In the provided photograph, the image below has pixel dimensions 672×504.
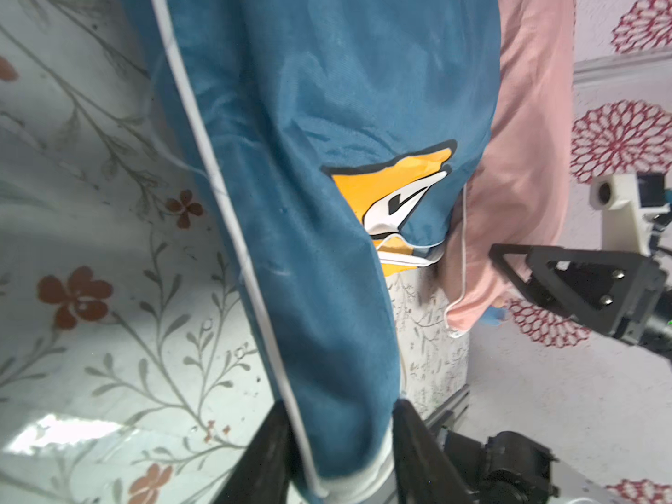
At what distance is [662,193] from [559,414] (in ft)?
2.071

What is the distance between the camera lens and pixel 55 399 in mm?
103

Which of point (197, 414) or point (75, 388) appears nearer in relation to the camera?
point (75, 388)

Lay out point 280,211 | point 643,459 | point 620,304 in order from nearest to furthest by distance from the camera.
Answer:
1. point 280,211
2. point 620,304
3. point 643,459

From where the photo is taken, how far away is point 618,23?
0.597m

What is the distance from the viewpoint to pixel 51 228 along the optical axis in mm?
100

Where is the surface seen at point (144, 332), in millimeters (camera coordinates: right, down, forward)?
(-70, 28, 122)

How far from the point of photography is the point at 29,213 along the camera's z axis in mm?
96

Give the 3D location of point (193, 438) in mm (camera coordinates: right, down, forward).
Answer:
(-59, 73, 138)

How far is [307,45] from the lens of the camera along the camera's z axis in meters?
0.086

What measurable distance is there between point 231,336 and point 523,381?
0.806 m

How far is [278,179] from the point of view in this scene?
0.091 meters

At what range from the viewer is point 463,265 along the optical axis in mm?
359

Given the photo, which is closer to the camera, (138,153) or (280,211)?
(280,211)

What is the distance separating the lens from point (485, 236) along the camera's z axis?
0.359 m

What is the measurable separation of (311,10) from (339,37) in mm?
12

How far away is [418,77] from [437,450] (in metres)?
0.132

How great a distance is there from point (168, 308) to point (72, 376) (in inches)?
1.29

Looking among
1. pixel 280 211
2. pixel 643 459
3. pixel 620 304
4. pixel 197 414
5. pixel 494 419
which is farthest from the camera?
pixel 494 419

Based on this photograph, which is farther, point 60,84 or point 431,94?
point 431,94

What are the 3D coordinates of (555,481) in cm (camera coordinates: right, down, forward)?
(28.0, 27.2, 38.1)

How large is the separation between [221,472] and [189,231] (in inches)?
4.12

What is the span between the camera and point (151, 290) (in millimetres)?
123
